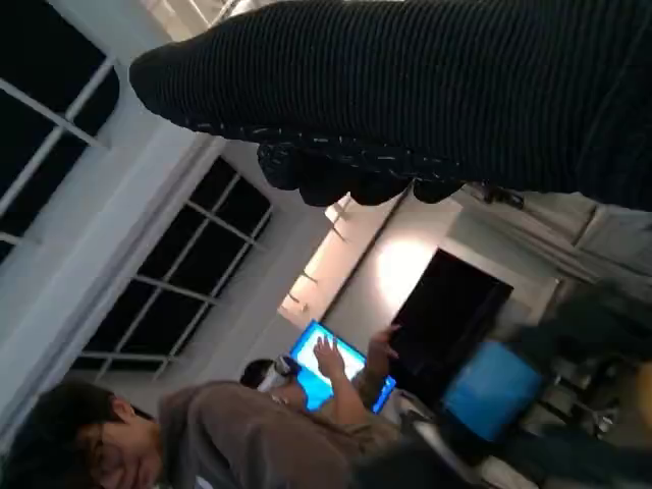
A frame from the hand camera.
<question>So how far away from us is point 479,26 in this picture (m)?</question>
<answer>Close to 0.063 meters.</answer>
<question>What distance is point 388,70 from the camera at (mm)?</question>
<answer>Approximately 66 millimeters.</answer>
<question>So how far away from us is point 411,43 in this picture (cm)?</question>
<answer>Roughly 6.6 centimeters from the viewpoint.</answer>
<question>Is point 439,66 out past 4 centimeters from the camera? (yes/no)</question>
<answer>yes</answer>
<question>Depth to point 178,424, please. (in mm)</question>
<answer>678 millimeters or so.</answer>
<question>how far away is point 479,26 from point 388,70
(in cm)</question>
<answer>Approximately 1.5 centimeters.</answer>
